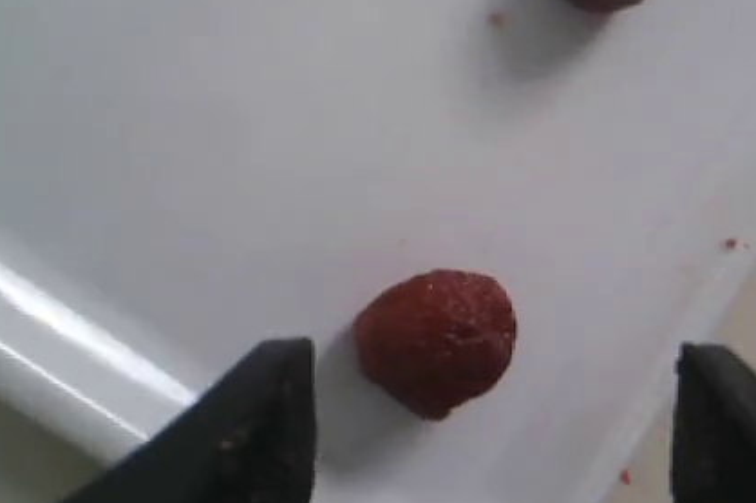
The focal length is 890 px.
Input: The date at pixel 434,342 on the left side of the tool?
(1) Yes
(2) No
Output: 1
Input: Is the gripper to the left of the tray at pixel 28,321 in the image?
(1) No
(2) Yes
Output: 1
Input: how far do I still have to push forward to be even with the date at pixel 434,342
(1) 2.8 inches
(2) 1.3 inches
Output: 2
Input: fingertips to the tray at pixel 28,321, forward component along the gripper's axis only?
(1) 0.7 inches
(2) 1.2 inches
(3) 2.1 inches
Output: 2
